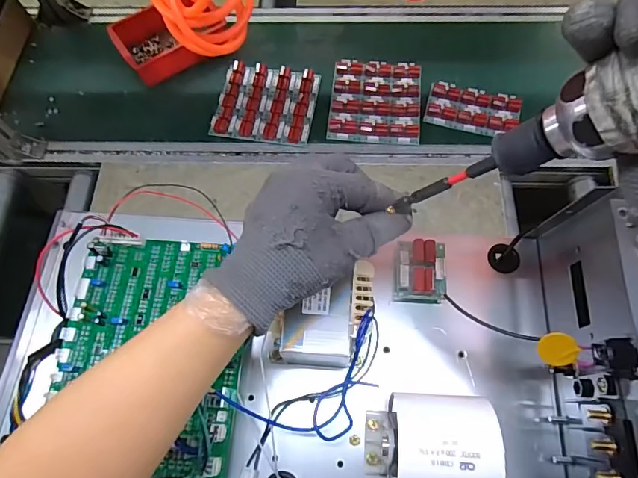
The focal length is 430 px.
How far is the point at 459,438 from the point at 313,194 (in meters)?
0.197

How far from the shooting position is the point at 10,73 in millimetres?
873

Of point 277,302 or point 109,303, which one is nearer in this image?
point 277,302

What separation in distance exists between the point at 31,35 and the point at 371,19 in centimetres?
72.1

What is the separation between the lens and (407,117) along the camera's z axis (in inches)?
30.71

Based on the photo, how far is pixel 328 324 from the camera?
32.9cm

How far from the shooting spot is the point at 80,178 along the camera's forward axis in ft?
2.617

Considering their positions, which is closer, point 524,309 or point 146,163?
point 524,309

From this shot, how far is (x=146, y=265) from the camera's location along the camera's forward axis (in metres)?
0.419

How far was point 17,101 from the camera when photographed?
0.868m

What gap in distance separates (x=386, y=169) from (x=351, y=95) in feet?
0.508

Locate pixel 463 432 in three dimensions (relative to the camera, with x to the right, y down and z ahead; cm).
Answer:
(10.0, 13.4, 30.1)

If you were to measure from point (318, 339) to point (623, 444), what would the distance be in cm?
21.5

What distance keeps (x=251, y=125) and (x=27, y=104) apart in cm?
47.2

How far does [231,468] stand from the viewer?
0.364m

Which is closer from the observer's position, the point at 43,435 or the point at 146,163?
the point at 43,435

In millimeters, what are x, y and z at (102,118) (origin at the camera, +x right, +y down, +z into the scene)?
(-408, -228, 819)

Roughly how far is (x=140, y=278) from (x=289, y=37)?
0.653m

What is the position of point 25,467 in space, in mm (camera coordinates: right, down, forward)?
(-145, 113, 217)

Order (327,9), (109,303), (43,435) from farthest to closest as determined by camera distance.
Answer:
(327,9), (109,303), (43,435)

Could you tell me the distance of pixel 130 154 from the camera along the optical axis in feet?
2.616

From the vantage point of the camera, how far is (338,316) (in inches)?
13.03

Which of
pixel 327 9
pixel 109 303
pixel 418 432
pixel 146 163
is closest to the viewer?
pixel 418 432
